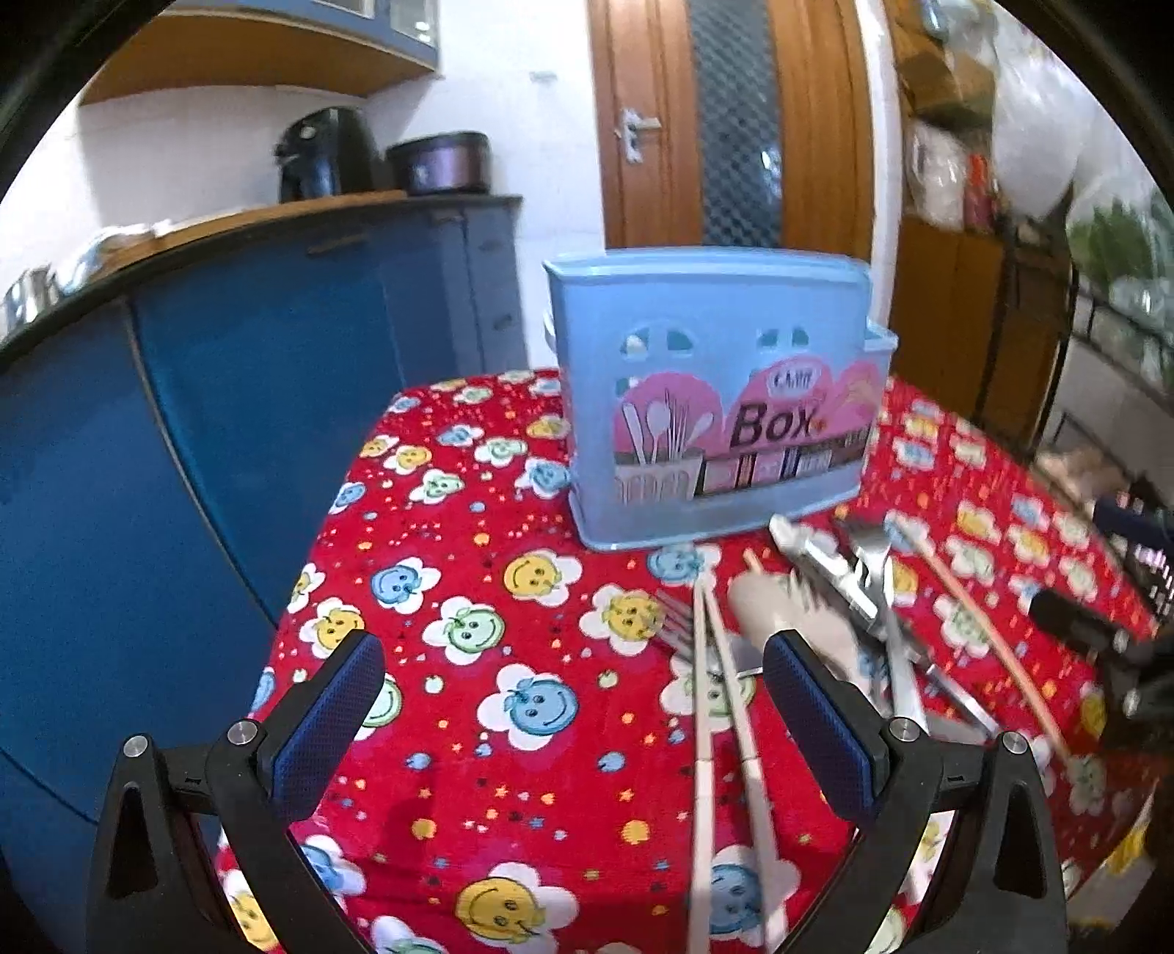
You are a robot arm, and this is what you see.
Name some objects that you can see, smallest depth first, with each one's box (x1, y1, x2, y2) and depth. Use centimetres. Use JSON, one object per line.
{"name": "blue plastic box", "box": [545, 248, 897, 550], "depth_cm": 18.8}
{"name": "metal fork", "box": [655, 589, 762, 678], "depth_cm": 19.1}
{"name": "metal knife", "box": [769, 517, 1001, 738], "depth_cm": 19.5}
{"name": "metal fork", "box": [835, 518, 926, 729], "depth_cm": 19.9}
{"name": "blue cabinet", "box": [132, 200, 525, 622], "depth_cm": 46.3}
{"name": "dark rice cooker", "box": [386, 131, 491, 195], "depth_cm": 92.7}

